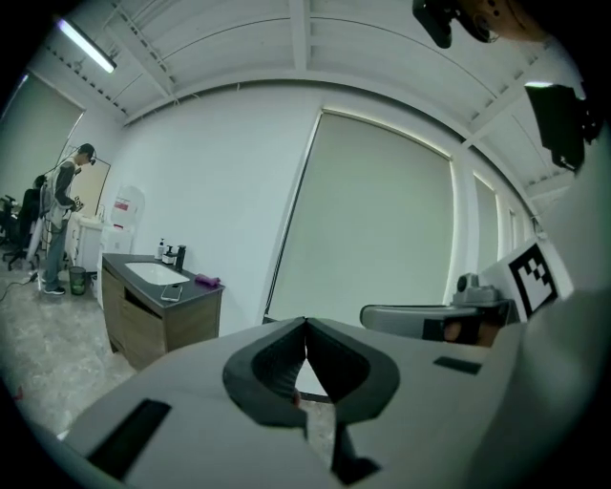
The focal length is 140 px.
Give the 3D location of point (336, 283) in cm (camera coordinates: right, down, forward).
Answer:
(23.8, 28.5, 106.6)

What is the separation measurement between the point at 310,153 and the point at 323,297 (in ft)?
4.013

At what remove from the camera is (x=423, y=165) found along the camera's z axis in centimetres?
111.7

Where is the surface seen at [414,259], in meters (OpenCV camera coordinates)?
(0.938, 0.115, 1.060)

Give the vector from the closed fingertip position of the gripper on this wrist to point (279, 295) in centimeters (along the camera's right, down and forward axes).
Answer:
(-20.9, 33.2, 96.2)

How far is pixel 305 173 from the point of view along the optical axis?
1.135 meters

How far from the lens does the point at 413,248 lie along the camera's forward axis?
106.7cm

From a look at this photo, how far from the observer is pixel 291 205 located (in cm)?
110.5

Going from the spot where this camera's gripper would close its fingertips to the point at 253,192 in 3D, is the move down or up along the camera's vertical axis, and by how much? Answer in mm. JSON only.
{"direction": "up", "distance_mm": 425}

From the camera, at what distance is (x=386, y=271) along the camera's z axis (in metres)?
1.061

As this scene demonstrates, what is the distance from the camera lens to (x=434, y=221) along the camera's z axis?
1.077 m

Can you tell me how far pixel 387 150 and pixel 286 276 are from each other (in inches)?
58.63

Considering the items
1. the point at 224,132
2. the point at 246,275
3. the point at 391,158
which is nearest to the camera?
the point at 246,275

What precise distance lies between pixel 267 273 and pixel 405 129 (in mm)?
1971

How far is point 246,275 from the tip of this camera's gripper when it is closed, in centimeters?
89.1

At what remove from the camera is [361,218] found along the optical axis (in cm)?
109.6

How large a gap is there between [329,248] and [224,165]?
1055 mm

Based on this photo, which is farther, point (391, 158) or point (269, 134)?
point (391, 158)

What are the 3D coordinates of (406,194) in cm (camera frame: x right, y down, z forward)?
(90.6, -46.4, 110.1)

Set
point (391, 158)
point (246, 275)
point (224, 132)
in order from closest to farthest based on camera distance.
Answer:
point (246, 275)
point (224, 132)
point (391, 158)

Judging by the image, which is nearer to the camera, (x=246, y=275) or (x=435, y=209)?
(x=246, y=275)

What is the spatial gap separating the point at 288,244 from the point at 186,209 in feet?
2.901

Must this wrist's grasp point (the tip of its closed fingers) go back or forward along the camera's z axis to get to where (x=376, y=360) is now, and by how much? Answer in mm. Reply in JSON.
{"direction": "back", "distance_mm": 59}

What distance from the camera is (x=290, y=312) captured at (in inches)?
41.68

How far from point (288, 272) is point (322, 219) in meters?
0.487

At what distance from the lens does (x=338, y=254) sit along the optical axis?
108.1 centimetres

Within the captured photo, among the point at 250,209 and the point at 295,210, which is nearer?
the point at 250,209
